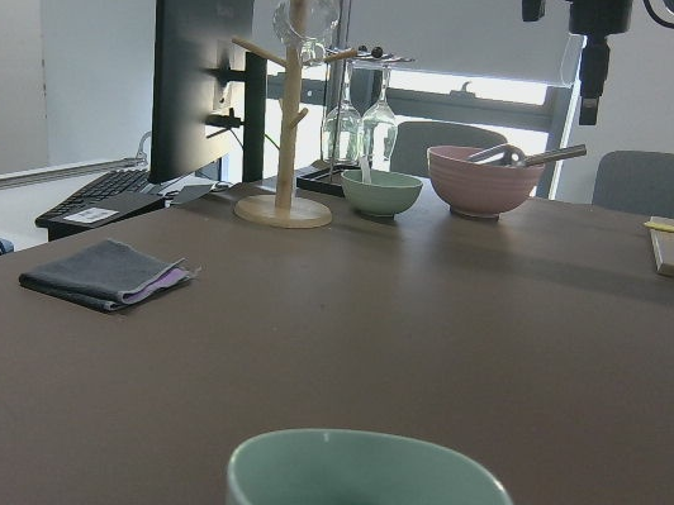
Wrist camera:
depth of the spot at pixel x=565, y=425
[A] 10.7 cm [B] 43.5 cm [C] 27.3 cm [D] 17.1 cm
B
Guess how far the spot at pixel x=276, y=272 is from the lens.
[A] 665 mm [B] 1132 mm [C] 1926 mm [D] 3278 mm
A
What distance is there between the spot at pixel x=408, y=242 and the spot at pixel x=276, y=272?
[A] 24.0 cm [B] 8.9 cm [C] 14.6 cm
A
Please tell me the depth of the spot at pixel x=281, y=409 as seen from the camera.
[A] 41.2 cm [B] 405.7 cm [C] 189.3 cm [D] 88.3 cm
A
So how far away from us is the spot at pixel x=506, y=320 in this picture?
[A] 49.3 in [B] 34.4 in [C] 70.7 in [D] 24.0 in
D
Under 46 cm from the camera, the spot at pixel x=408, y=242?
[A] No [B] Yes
A
